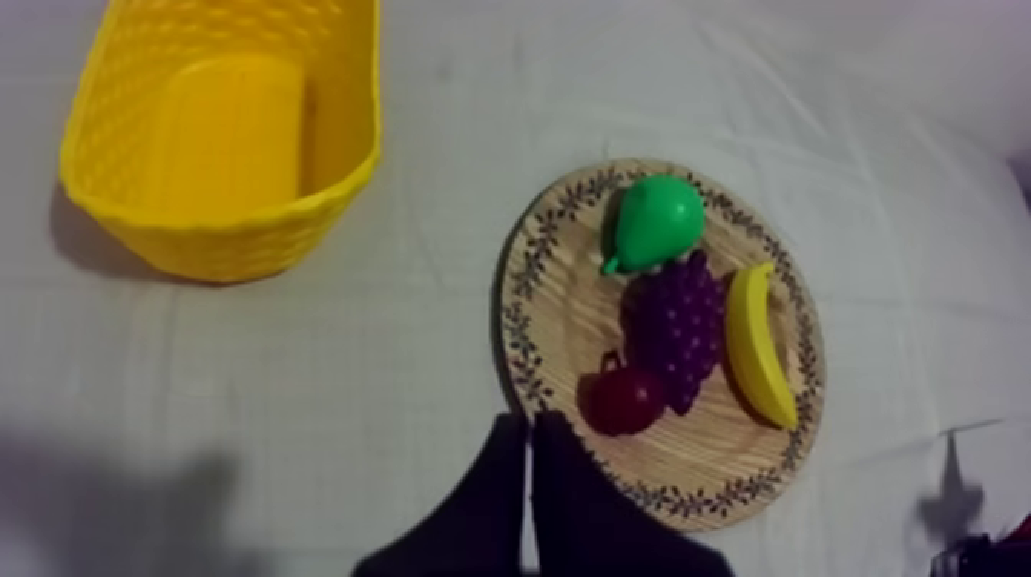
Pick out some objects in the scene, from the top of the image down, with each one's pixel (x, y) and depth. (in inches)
1. yellow plastic basket: [215, 140], 15.8 in
2. green pear: [662, 217], 17.7 in
3. purple grape bunch: [674, 316], 17.0 in
4. yellow banana: [755, 362], 18.0 in
5. red cherry: [625, 399], 15.8 in
6. round wooden plate: [712, 467], 17.4 in

